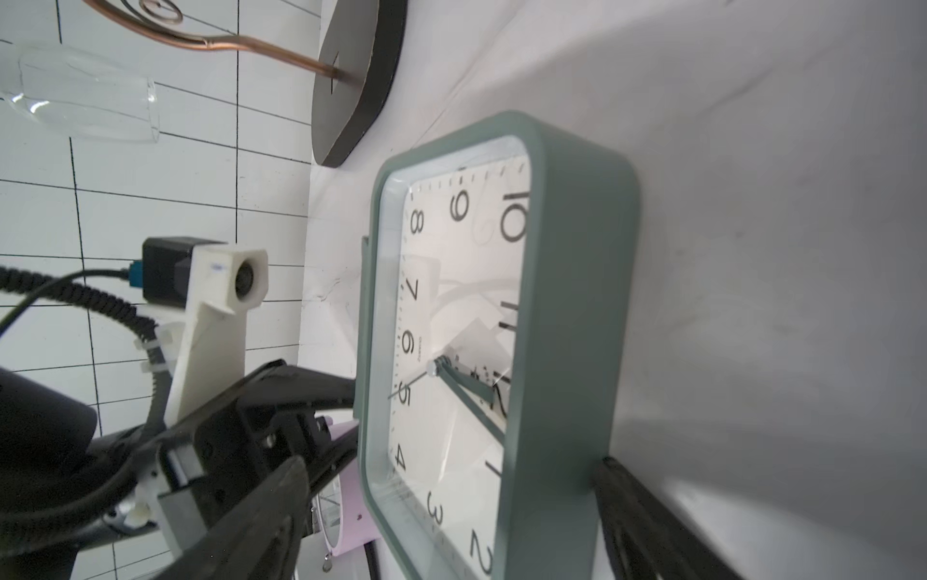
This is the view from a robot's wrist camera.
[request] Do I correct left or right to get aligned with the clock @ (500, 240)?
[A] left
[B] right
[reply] B
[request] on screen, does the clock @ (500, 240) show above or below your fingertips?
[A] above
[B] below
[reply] A
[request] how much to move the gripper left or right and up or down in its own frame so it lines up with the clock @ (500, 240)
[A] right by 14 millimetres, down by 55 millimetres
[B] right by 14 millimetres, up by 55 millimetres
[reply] B
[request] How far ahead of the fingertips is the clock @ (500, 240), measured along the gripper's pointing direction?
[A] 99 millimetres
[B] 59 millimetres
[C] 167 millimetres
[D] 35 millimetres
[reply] D
